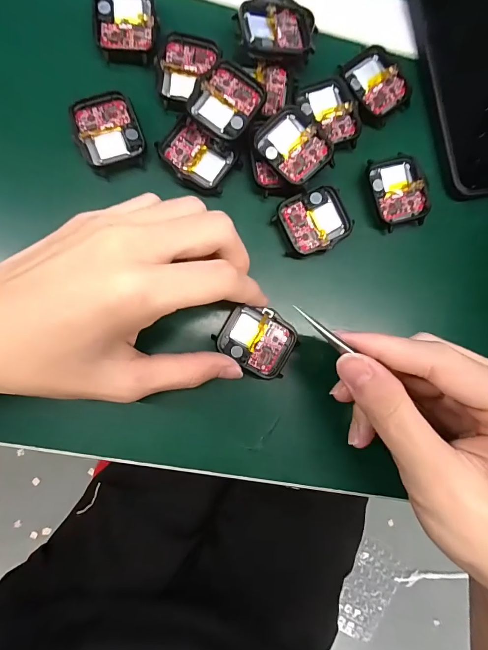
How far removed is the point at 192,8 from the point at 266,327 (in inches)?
8.05

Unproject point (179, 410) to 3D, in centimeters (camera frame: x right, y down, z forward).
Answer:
(-4.0, 5.3, 21.5)

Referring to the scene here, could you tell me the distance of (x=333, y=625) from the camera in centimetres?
37.6

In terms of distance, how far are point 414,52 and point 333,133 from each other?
3.59 inches

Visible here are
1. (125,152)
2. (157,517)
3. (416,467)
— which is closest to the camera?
(416,467)

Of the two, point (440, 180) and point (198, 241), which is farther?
point (440, 180)

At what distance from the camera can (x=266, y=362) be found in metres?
0.214

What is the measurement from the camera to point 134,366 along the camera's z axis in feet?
0.567

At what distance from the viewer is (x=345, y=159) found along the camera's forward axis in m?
0.234

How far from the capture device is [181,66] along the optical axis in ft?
0.710

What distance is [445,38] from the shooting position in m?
0.241

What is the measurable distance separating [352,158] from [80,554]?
0.416 meters

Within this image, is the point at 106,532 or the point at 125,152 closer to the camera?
the point at 125,152

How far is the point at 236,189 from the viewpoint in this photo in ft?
0.750

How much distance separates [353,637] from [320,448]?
3.378 feet

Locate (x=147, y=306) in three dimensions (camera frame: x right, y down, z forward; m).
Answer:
(-0.042, -0.008, 0.151)

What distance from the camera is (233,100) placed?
0.209 metres

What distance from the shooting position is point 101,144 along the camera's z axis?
210mm

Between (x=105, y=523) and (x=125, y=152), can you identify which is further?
(x=105, y=523)

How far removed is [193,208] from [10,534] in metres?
1.066

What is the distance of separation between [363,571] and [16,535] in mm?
902

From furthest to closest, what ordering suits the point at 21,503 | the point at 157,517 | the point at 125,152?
the point at 21,503 → the point at 157,517 → the point at 125,152

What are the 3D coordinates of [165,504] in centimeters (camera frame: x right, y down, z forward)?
(-8.4, 19.2, 37.5)
